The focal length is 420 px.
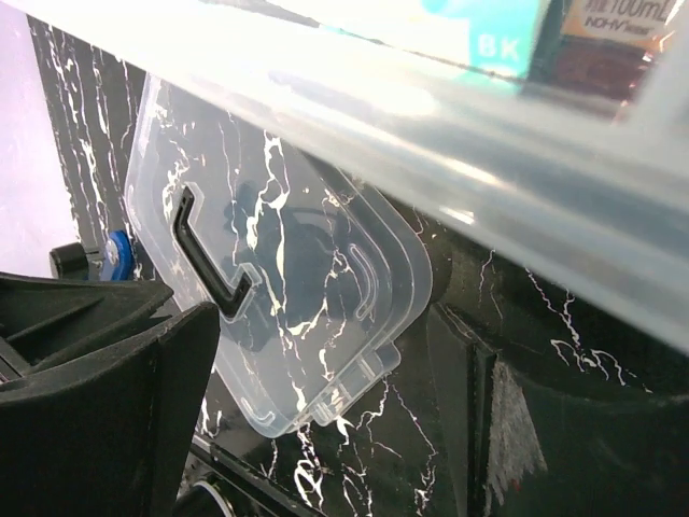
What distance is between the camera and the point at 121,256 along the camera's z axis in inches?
15.42

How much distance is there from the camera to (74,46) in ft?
1.244

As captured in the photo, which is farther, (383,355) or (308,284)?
(308,284)

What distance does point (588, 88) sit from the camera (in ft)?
0.417

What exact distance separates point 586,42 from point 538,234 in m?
0.060

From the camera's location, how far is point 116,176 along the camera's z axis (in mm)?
377

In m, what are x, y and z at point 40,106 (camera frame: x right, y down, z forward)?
(-0.345, -0.177, 0.474)

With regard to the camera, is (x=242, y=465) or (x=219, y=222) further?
(x=242, y=465)

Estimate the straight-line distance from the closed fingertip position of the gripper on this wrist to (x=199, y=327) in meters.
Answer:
0.042

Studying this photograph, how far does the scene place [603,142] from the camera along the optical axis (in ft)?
0.418

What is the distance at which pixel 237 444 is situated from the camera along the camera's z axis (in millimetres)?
334

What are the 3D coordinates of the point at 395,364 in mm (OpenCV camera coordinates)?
(24, 49, 203)

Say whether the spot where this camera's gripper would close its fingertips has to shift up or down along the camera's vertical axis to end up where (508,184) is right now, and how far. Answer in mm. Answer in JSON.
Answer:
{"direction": "up", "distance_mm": 44}

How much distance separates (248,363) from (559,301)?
21.4 centimetres

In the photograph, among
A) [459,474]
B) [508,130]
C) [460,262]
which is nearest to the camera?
[459,474]

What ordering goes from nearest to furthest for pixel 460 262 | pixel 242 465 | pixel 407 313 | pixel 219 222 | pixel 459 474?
pixel 459 474 → pixel 460 262 → pixel 407 313 → pixel 219 222 → pixel 242 465

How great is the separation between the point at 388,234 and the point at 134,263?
0.299m

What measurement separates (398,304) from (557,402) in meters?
0.131

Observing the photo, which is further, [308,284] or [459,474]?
[308,284]

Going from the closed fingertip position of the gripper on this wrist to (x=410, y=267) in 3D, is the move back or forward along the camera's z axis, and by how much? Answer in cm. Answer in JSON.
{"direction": "forward", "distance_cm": 3.6}

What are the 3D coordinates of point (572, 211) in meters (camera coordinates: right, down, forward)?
(0.074, -0.017, 0.138)

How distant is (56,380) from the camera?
77 millimetres

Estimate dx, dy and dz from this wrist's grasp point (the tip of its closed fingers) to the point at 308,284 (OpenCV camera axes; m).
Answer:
(-0.012, -0.004, 0.084)

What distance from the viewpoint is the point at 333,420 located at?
24.5cm

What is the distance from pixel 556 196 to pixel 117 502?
0.476ft

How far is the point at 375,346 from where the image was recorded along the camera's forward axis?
0.689 ft

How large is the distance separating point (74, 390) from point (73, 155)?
465 millimetres
